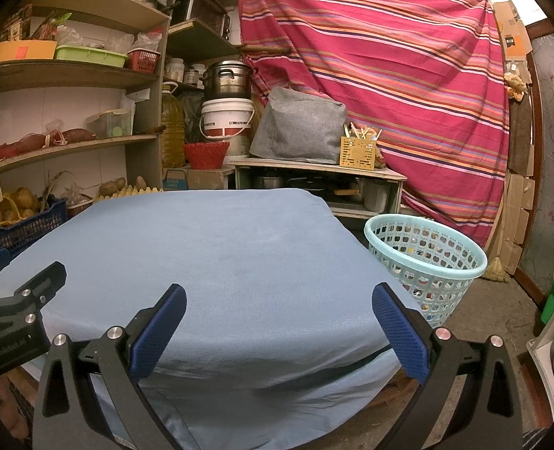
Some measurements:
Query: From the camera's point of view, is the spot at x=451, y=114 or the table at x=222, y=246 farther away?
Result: the spot at x=451, y=114
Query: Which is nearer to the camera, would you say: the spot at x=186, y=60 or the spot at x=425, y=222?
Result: the spot at x=425, y=222
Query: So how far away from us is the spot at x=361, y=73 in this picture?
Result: 100.4 centimetres
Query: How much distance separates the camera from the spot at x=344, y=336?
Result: 19.4 centimetres
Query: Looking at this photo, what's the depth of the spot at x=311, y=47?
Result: 100.9 centimetres
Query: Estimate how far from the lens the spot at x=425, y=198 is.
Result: 114.9 centimetres
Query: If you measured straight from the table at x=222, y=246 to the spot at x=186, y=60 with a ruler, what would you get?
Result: 147.3 centimetres
